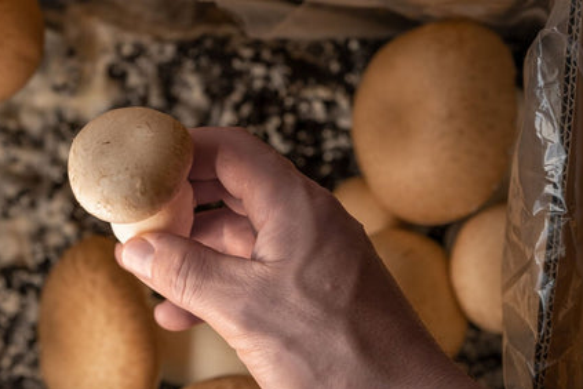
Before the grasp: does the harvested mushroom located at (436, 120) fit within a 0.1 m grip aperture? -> yep
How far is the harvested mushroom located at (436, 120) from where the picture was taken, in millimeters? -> 510 mm or so.
